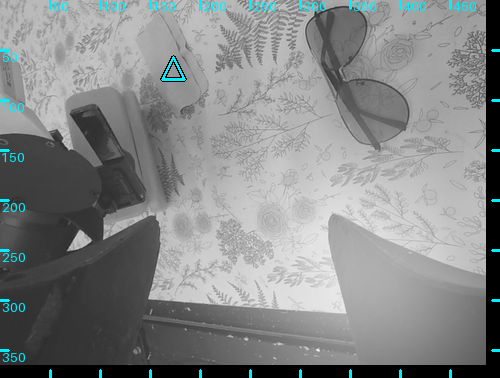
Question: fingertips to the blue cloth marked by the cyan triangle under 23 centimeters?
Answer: No.

